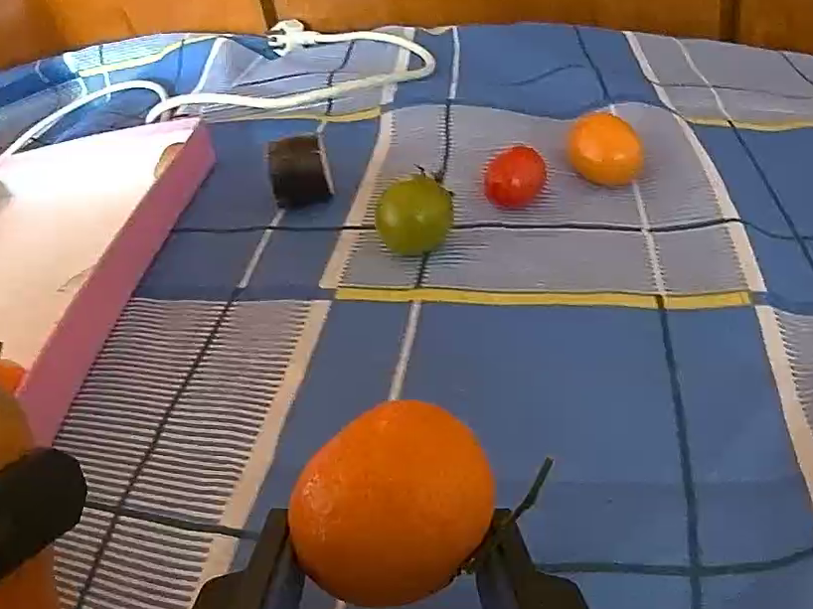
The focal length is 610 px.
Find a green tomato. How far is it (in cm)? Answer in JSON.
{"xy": [414, 213], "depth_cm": 23.7}
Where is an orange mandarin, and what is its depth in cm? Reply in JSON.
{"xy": [393, 504], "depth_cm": 9.6}
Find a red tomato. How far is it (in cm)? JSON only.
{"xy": [514, 176], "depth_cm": 25.4}
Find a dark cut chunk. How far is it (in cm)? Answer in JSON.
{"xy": [300, 171], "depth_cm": 27.4}
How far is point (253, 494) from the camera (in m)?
0.180
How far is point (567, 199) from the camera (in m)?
0.264
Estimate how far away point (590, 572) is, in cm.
14.6
